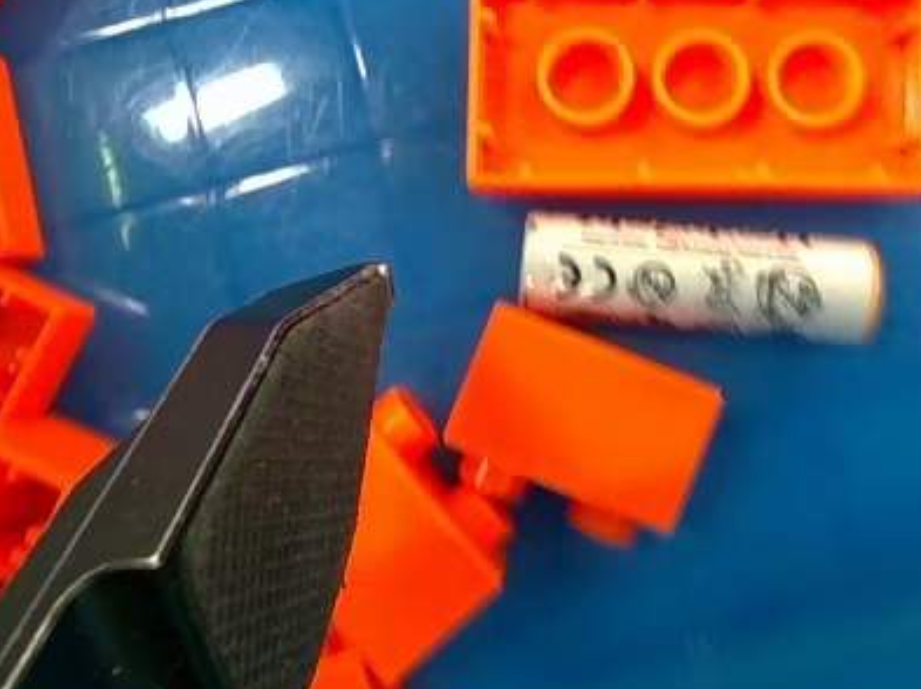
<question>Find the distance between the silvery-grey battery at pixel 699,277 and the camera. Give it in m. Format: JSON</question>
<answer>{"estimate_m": 0.121}</answer>
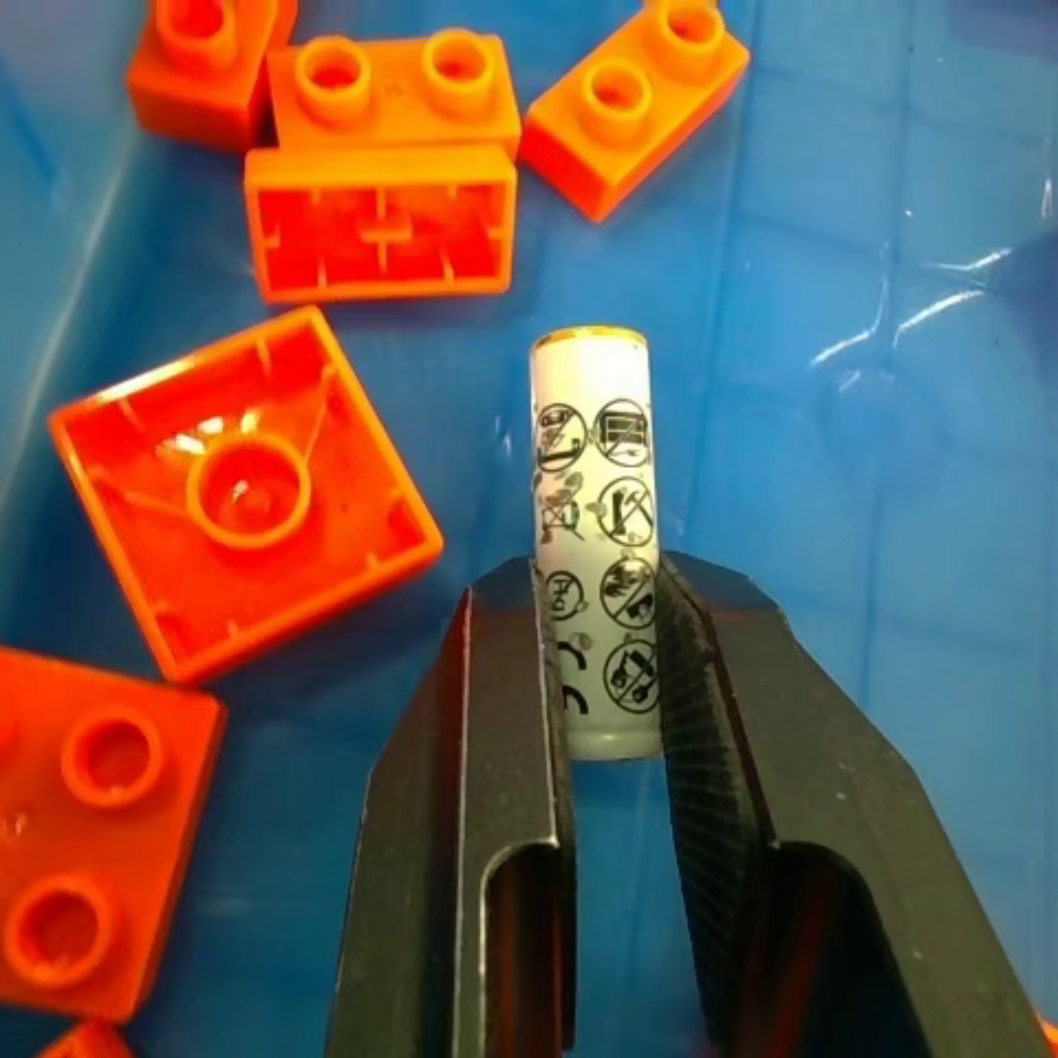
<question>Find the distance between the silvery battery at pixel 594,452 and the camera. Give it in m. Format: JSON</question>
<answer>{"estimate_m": 0.102}</answer>
